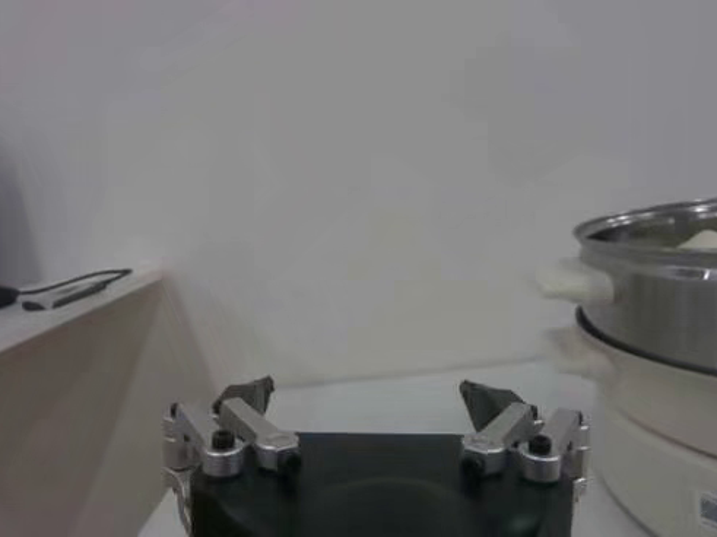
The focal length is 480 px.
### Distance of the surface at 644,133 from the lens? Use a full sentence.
In this image, the depth of the surface at 644,133 is roughly 63.7 cm.

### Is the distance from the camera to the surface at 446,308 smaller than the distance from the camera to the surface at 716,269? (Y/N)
N

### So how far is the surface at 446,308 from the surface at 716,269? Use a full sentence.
The distance separating the surface at 446,308 and the surface at 716,269 is roughly 42.9 cm.

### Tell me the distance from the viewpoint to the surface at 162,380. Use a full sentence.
The surface at 162,380 has a depth from the camera of 74.4 cm.

